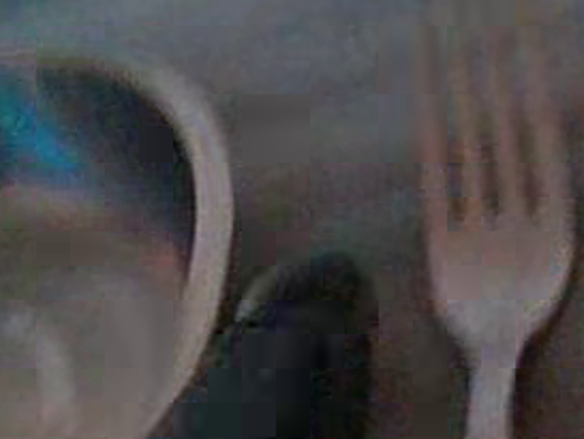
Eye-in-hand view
<question>Camera distance of the point at (458, 221)?</question>
<answer>0.125 meters</answer>
<question>Quick one: the point at (16, 198) nearer the lens than the point at (576, 106)? Reply YES or NO.</question>
<answer>NO</answer>
<question>So is the point at (208, 266) further from the camera than 0.2 meters, would you say? Reply YES or NO.</question>
<answer>NO</answer>
<question>Am I right that the point at (375, 418) is closer to the camera than the point at (9, 110), or not? Reply YES or NO.</question>
<answer>YES</answer>
<question>how far between the point at (458, 221) and the point at (16, 198)</question>
<answer>0.081 meters</answer>
<question>What's the depth of the point at (375, 24) in this frame?</question>
<answer>0.175 meters</answer>
